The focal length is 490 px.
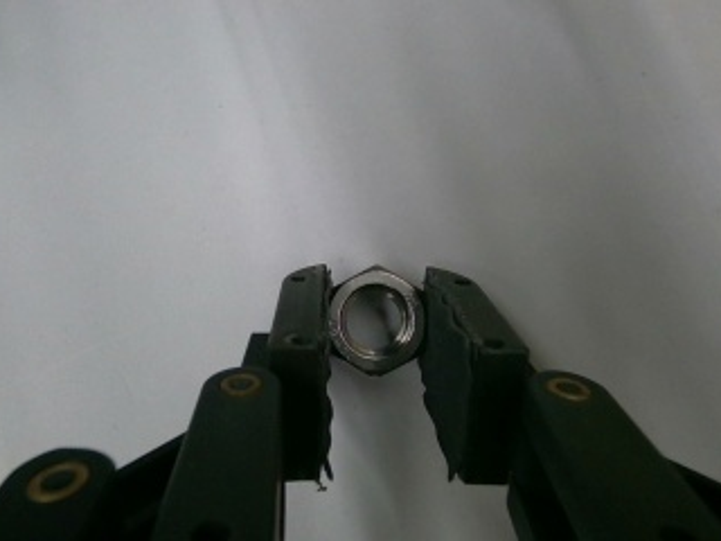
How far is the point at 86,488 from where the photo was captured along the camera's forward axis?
0.053 metres

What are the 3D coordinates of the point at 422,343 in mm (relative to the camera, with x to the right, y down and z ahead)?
(11, 14, 92)

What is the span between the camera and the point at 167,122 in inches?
4.86

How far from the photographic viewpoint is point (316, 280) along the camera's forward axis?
8.8 centimetres

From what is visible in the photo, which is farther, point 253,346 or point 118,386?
point 118,386

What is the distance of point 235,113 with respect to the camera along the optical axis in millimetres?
123

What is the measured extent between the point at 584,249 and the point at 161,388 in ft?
0.346

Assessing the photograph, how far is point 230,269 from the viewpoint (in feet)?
0.388

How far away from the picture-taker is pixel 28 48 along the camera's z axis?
0.127 meters

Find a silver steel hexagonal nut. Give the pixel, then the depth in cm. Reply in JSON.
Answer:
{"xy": [375, 318], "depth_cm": 9.5}

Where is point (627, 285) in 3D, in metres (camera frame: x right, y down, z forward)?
(0.061, 0.003, 0.116)

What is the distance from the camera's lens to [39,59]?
0.127m

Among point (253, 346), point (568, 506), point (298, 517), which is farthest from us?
point (298, 517)

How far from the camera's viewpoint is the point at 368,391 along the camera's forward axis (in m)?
0.111

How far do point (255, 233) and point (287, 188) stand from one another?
0.014 m

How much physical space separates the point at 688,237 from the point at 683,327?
0.021 m

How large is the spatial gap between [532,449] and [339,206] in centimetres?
7.1

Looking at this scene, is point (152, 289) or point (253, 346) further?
point (152, 289)
